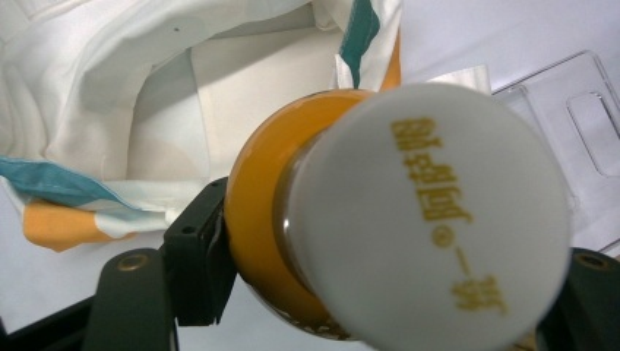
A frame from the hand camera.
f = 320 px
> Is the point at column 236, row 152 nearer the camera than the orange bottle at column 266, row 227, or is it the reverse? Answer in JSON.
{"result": "orange bottle at column 266, row 227"}
